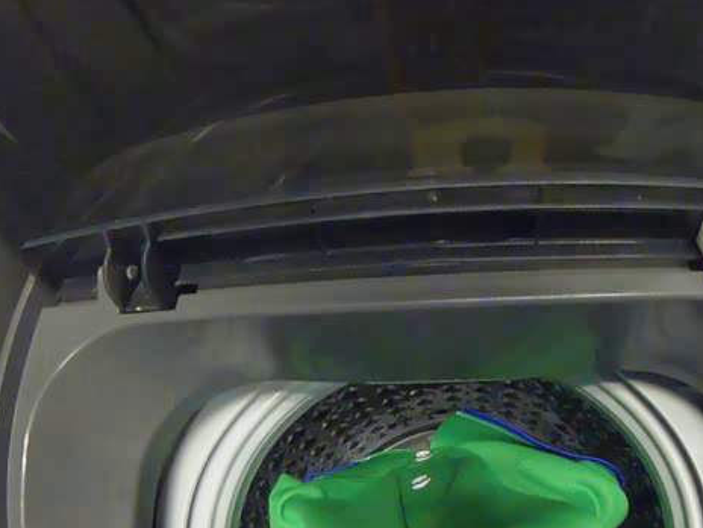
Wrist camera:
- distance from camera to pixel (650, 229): 6 inches.
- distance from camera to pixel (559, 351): 7 inches.
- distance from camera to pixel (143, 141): 6 inches.
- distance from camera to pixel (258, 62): 5 inches.
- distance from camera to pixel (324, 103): 5 inches.
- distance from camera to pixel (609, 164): 5 inches.
